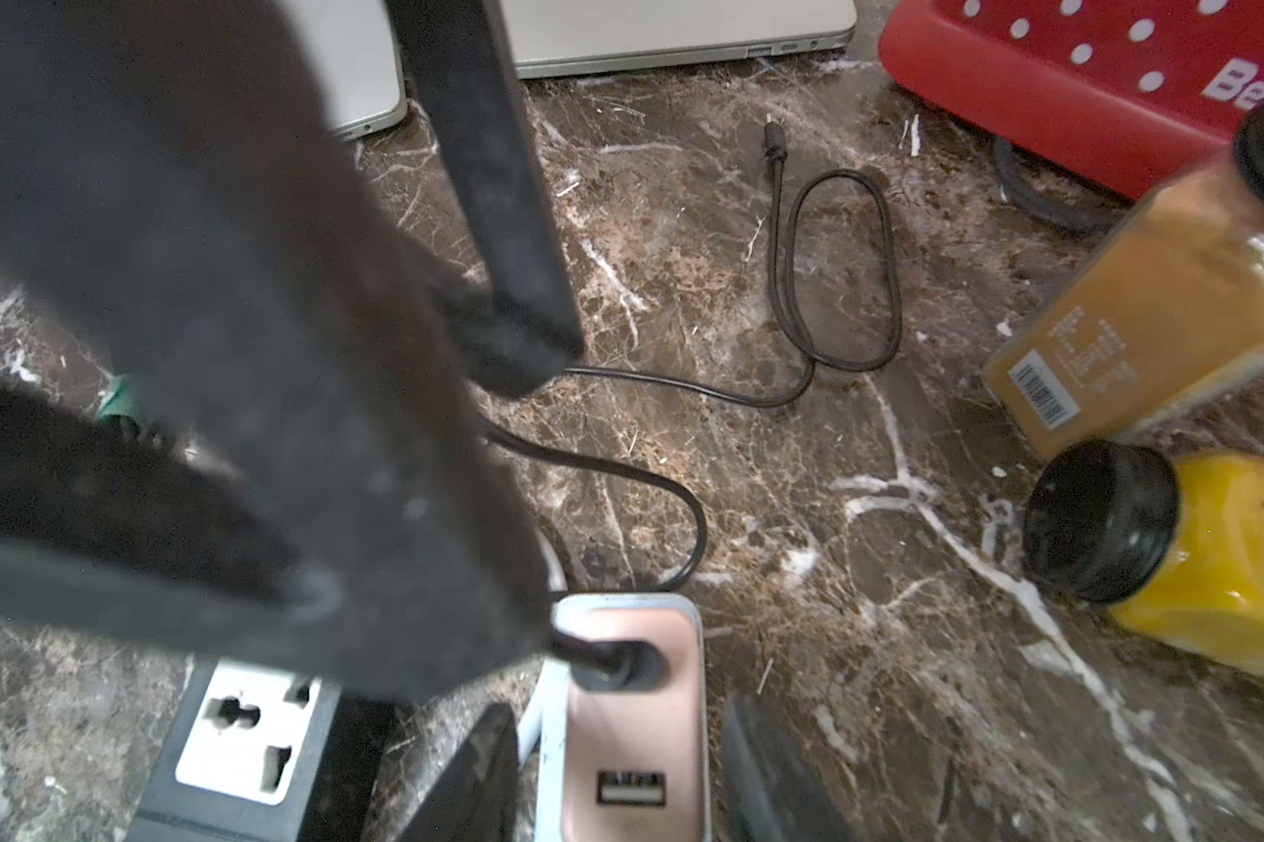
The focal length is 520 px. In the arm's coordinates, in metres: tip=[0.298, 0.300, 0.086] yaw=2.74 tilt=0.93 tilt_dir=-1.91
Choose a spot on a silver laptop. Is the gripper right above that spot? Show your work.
Silver laptop: pixel (587, 21)
Spot straight below the gripper: (626, 724)
Offset right in the image ≈ -0.026 m
Offset up in the image ≈ 0.313 m
Image right, in the arm's axes = (cos(yaw), sin(yaw)) = (cos(2.74), sin(2.74)) = (-0.920, 0.391)
Image up, in the arm's axes = (-sin(yaw), cos(yaw)) = (-0.391, -0.920)
Move = offset right × image right + offset up × image up = -0.026 × (-0.920, 0.391) + 0.313 × (-0.391, -0.920) = (-0.098, -0.298) m
Goal = tip + move = (0.298, 0.300) + (-0.098, -0.298) = (0.200, 0.002) m
Distance to move = √((-0.098)² + (-0.298)²) = 0.314 m
Lined up (within 0.02 m)? 0.314 ≥ 0.02, so no
